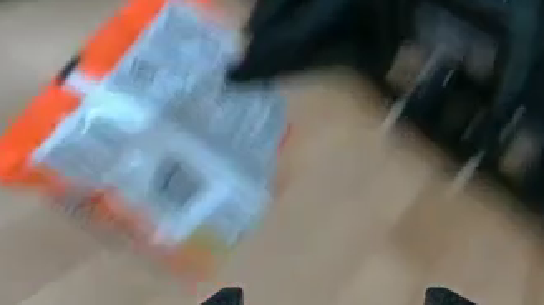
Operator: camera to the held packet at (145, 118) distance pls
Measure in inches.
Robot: about 9.3 inches
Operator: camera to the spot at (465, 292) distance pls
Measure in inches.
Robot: about 18.2 inches
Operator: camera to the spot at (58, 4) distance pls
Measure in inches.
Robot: about 19.9 inches
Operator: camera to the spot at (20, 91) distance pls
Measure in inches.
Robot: about 16.0 inches
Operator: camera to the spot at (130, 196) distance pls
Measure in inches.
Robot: about 9.6 inches
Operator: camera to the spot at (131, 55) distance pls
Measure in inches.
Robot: about 9.3 inches
